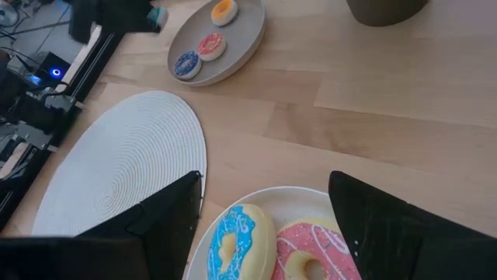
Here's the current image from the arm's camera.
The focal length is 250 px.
does moving the larger blue-iced donut @ (242,249) to the blue donut @ (187,61) mean bringing it closer to the camera or farther from the camera?
Farther

Okay, so there's the white plate @ (290,203). Is the blue donut @ (187,61) closer to the camera than that, or farther?
Farther

Compared to the pink-iced donut @ (213,43), does the white plate @ (290,203) lie to the left or the right in this wrist-camera image?
Right

To move the larger blue-iced donut @ (242,249) onto the spot where the pink-iced donut @ (213,43) is, which way and how far in camera left/right, up/down and forward/back? I need it in centimeters.
5.1 centimeters to the left, 23.8 centimeters up, 20.0 centimeters forward

